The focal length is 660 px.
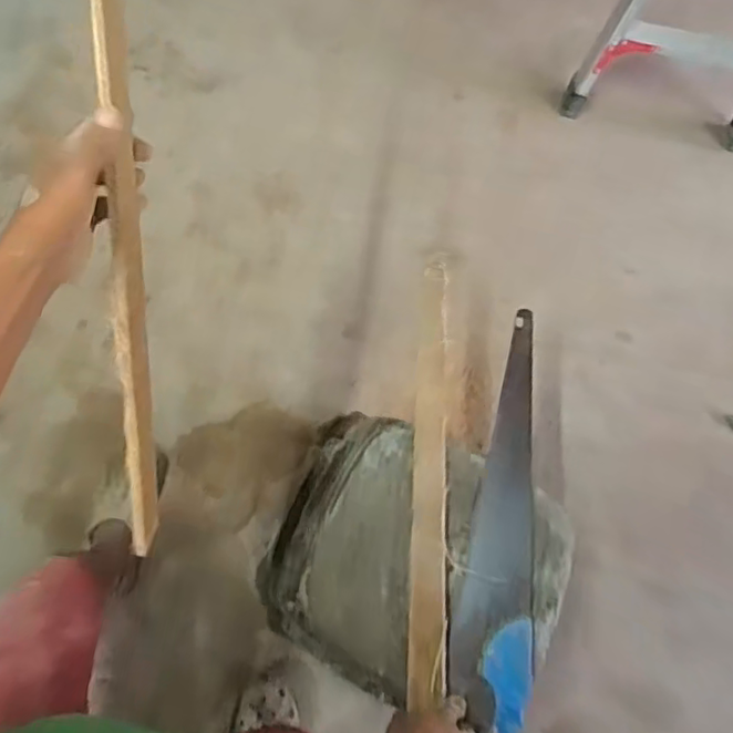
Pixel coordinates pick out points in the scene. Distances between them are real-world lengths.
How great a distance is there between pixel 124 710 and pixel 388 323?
89.3cm

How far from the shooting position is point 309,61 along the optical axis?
1720mm

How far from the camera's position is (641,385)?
155.5 centimetres

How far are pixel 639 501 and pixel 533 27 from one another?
4.262ft

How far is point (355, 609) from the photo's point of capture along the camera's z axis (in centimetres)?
91.4

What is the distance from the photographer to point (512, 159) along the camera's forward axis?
175.8cm

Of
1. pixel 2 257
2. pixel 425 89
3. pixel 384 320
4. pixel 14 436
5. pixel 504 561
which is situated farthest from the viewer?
pixel 425 89

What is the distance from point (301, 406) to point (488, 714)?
0.769 metres

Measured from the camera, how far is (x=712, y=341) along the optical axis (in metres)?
1.628

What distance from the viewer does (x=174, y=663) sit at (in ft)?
4.335

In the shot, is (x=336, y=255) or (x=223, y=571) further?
(x=336, y=255)

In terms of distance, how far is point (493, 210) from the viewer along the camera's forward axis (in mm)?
1748

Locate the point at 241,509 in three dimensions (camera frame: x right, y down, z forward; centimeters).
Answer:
(-26.5, 28.0, 142.1)

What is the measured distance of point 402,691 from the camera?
2.901 ft

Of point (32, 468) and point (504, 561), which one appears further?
point (32, 468)

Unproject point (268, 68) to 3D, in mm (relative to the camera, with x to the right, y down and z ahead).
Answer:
(-273, -840, 1700)

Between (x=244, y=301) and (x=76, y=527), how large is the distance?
59.0 cm

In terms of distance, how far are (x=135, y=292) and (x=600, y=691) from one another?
4.052ft

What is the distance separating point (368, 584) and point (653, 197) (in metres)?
1.473

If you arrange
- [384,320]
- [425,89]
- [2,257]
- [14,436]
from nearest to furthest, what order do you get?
[2,257] → [14,436] → [384,320] → [425,89]

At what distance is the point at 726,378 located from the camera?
5.317ft

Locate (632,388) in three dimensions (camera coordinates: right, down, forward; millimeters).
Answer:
(569, 25, 1560)

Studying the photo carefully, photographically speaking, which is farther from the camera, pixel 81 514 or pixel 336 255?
pixel 336 255
